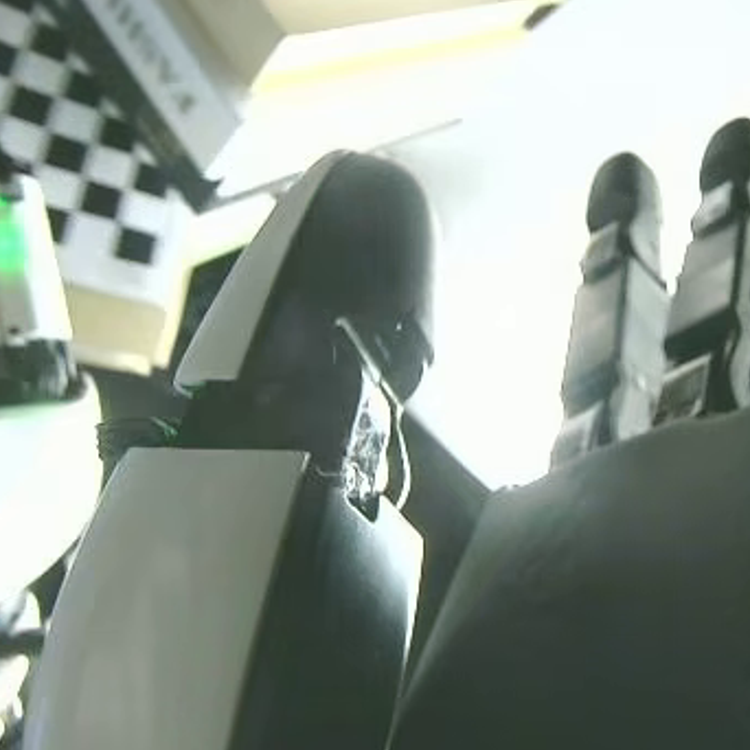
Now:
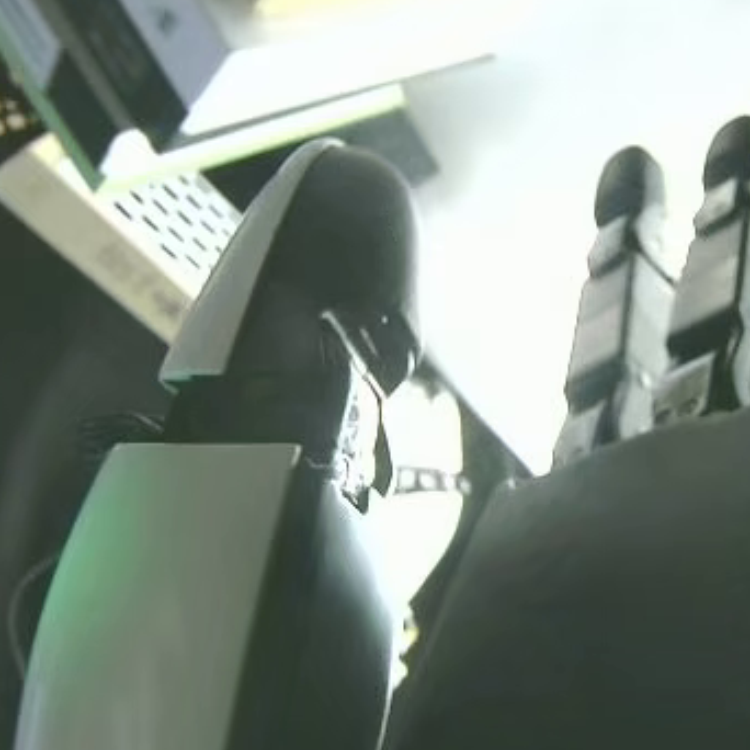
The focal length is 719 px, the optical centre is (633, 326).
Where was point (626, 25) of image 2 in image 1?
[578, 87]
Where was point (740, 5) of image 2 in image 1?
[674, 63]
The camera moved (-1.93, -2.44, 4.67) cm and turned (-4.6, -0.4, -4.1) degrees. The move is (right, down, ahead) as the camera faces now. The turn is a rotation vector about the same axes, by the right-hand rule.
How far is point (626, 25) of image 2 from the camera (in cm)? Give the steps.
In image 1: (578, 87)
Lens distortion: small
Without the rotation = (578, 87) rotated by (4.6, 0.4, 4.1) degrees = (601, 18)
Parallax in x = 601 - 626 = -25 px
Pixels from centre = 601 - 633 = -32 px
Depth = (focal length * move right - pixels from centre * move ahead) / parallax = (719 * (-1.93) - (-32) * 4.67) / (-25) = (-1387.67 - (-149.44)) / (-25) = -1238.23 / (-25) = 49.5 cm
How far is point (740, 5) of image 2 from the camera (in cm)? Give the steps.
In image 1: (674, 63)
Lens distortion: small
Without the rotation = (674, 63) rotated by (4.6, 0.4, 4.1) degrees = (702, -1)
Parallax in x = 702 - 740 = -38 px
Pixels from centre = 702 - 633 = 69 px
Depth = (focal length * move right - pixels from centre * move ahead) / parallax = (719 * (-1.93) - 69 * 4.67) / (-38) = (-1387.67 - 322.23) / (-38) = -1709.9 / (-38) = 45.0 cm
